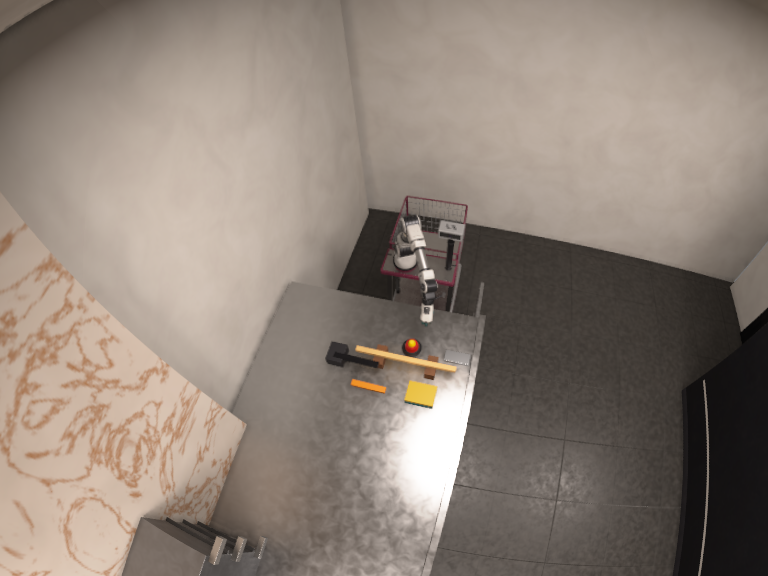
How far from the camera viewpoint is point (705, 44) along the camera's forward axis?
169.9 centimetres

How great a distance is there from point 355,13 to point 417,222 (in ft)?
6.118

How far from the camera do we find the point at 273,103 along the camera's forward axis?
6.368ft

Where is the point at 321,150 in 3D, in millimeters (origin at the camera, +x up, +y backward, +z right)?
(1023, -2707, -465)

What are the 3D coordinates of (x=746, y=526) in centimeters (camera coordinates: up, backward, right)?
(-155.4, -133.4, 236.2)

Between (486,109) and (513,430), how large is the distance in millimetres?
2626

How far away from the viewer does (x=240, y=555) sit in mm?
1313

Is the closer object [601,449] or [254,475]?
[254,475]

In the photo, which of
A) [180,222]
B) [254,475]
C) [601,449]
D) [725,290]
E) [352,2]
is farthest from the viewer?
[725,290]

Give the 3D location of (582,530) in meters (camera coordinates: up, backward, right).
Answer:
(-1.842, -2.238, 1.507)

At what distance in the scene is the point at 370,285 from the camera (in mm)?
3672

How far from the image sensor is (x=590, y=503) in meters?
2.350

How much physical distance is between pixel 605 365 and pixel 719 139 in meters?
2.294

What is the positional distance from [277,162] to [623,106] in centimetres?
266.5

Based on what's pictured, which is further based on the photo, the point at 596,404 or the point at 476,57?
the point at 596,404

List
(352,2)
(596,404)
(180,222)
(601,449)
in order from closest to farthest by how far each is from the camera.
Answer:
(180,222)
(352,2)
(601,449)
(596,404)

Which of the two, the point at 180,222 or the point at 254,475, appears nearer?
the point at 180,222

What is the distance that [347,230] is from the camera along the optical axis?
3.651 metres

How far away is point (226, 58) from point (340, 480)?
216.6 centimetres

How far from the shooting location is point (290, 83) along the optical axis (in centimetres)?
205.0

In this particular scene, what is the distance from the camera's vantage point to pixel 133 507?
1.135 metres

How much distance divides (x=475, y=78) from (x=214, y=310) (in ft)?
8.350

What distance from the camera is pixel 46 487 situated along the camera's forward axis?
2.431 feet
